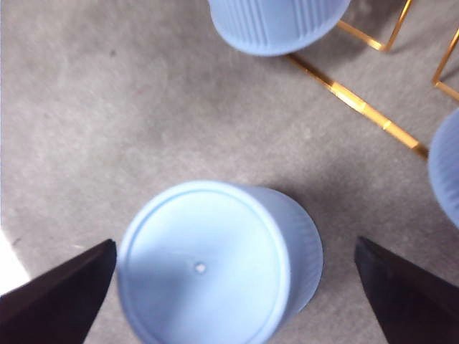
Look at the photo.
How much distance separates the camera from the blue cup @ column 265, row 28?
A. 31 centimeters
B. 7 centimeters
C. 15 centimeters
D. 3 centimeters
Answer: C. 15 centimeters
On which side, left or right, of the fingers is the blue cup @ column 265, row 28?
A. right
B. left
Answer: A. right
What up/down adjustment of the end effector, in its own frame, centers it on the blue cup @ column 265, row 28?
A. up by 8 centimeters
B. down by 8 centimeters
Answer: A. up by 8 centimeters
